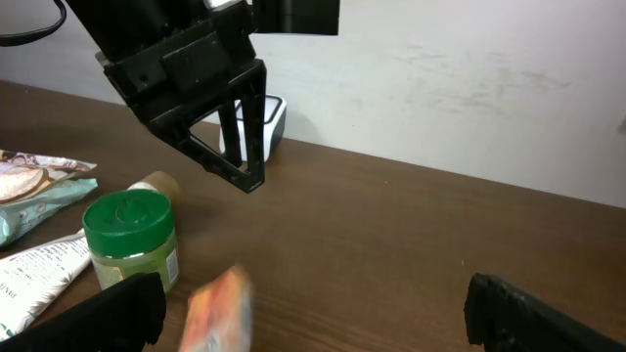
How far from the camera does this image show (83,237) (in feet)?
0.971

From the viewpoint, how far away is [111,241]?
0.240 m

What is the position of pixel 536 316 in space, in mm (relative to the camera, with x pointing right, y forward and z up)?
(49, 68, -30)

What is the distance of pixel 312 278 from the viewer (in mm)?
333

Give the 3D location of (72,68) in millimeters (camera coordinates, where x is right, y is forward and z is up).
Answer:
(-554, 733, 248)

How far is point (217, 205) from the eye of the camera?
426mm

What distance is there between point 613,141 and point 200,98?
654 millimetres

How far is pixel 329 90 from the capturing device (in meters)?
0.599

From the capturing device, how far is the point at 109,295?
0.250 feet

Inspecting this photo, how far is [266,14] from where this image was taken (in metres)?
0.180

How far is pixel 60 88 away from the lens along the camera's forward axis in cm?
76.7

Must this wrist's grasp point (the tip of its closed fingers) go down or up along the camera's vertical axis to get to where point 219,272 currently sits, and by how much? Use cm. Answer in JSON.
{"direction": "down", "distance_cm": 6.5}

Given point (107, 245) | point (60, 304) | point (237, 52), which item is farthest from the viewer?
point (60, 304)

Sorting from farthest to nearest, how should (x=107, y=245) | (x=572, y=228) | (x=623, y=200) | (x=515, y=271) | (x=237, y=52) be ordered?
(x=623, y=200) > (x=572, y=228) > (x=515, y=271) > (x=107, y=245) > (x=237, y=52)

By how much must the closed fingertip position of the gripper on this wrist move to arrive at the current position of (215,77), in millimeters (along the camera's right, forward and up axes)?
(-47, 65, 84)

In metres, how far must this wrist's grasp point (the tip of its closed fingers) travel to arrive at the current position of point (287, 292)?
0.233

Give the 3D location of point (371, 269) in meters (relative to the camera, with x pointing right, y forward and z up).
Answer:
(0.068, 0.352, -0.105)

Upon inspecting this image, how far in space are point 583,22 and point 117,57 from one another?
60.2cm

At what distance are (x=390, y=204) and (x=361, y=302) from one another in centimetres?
19.7

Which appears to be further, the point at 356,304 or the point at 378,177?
the point at 378,177

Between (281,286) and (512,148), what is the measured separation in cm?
48.0

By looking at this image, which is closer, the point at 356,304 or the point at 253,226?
the point at 356,304

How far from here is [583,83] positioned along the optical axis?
1.606 ft

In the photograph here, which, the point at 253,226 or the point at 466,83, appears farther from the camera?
the point at 466,83

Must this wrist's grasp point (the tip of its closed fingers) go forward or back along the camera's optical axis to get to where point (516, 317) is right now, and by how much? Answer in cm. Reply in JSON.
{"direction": "back", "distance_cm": 2.1}

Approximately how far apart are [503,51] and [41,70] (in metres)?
0.992

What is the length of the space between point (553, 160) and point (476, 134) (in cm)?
13.6
